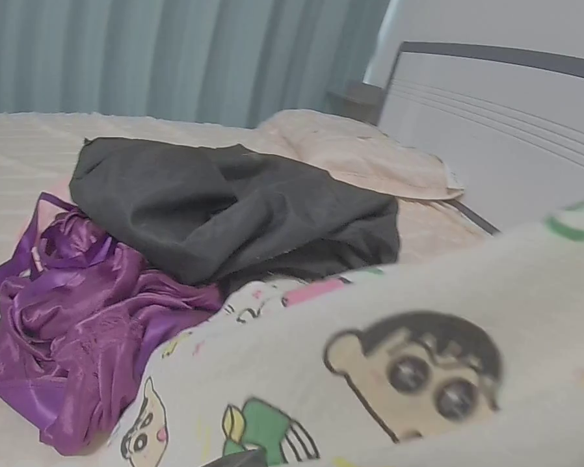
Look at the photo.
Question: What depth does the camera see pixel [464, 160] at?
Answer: 0.818 metres

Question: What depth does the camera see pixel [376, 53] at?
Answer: 1.512 metres

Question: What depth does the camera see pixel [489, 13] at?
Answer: 0.787 metres

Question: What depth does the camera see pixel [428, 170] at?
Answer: 0.837 metres

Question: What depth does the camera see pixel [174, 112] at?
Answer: 1.457 metres

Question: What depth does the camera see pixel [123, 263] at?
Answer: 0.299 metres

